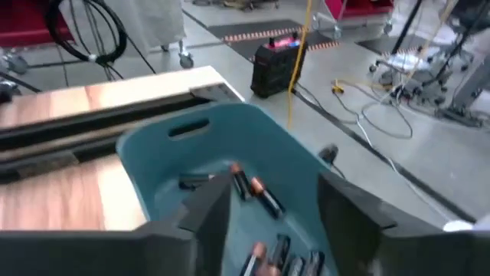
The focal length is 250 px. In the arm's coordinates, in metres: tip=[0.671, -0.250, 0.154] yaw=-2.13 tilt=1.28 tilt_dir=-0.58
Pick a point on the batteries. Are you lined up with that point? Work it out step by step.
Batteries: pixel (267, 200)
Where the gripper would land if lowered straight down: below the image
Gap right in the image ≈ 0.019 m
Gap up in the image ≈ 0.092 m
Image right, in the arm's axes = (cos(yaw), sin(yaw)) = (cos(-2.13), sin(-2.13)) = (-0.531, -0.848)
Image up, in the arm's axes = (-sin(yaw), cos(yaw)) = (0.848, -0.531)
Move = gap right * image right + gap up * image up = 0.019 * (-0.531, -0.848) + 0.092 * (0.848, -0.531) = (0.068, -0.065) m
Target = tip + move = (0.671, -0.250) + (0.068, -0.065) = (0.739, -0.315) m
Distance to move = sqrt(0.068^2 + (-0.065)^2) = 0.094 m
Lined up (within 0.02 m)? 0.094 >= 0.02, so no
